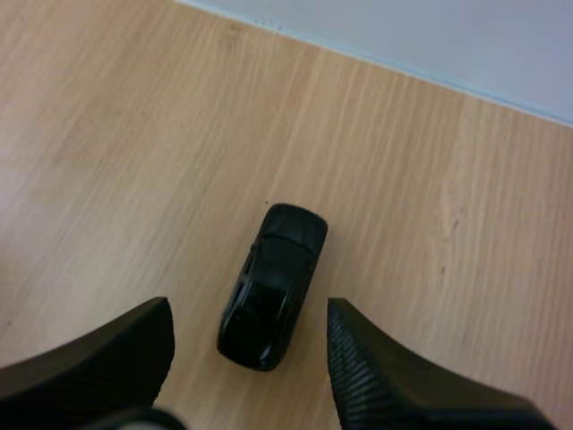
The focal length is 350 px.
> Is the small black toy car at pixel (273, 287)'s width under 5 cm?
Yes
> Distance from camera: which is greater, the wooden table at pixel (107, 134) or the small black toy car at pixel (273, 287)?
The wooden table
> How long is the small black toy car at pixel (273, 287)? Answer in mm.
66 mm
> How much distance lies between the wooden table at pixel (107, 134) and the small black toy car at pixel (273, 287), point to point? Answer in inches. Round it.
5 in
